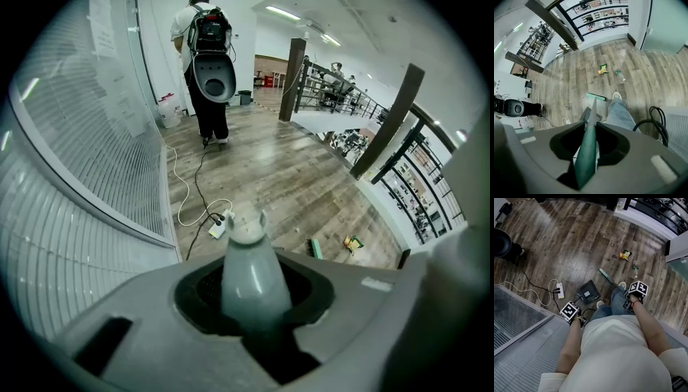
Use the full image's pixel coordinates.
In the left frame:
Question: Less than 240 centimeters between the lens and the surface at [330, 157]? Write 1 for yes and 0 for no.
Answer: 1

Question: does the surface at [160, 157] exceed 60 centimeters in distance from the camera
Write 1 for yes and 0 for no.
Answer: 1

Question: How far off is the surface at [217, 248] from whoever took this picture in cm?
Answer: 69.5

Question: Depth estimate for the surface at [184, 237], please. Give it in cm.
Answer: 72.0

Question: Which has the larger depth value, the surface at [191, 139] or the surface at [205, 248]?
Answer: surface at [191, 139]

